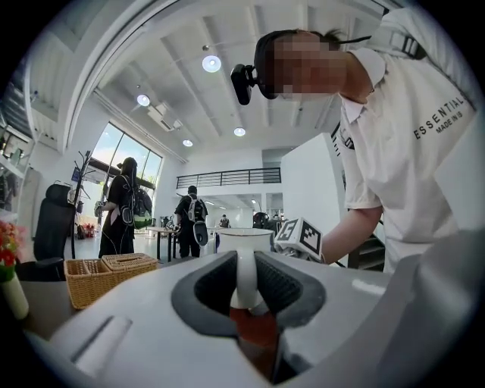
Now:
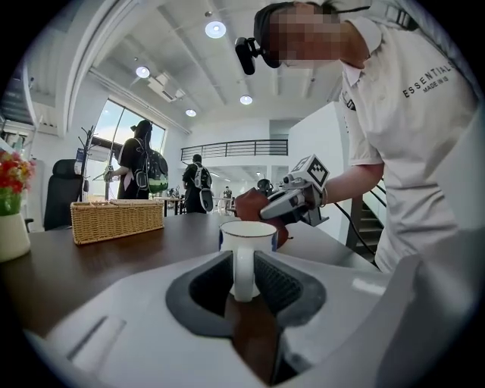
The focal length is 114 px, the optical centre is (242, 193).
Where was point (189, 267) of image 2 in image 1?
on the gripper
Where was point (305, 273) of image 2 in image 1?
on the gripper
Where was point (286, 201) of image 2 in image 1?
moved
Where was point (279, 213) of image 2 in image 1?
hidden
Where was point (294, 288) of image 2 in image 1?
on the gripper
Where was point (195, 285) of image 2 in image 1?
on the gripper
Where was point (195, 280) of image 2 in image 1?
on the gripper
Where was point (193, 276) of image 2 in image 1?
on the gripper
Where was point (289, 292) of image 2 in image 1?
on the gripper
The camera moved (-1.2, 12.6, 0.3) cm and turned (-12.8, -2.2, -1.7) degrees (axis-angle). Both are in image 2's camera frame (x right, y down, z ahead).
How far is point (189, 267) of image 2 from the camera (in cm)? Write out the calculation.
In image 1: it moves with the camera, so can't triangulate
Depth ≈ 6.9 cm
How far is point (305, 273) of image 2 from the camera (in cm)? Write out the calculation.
In image 1: it moves with the camera, so can't triangulate
Depth ≈ 5.7 cm
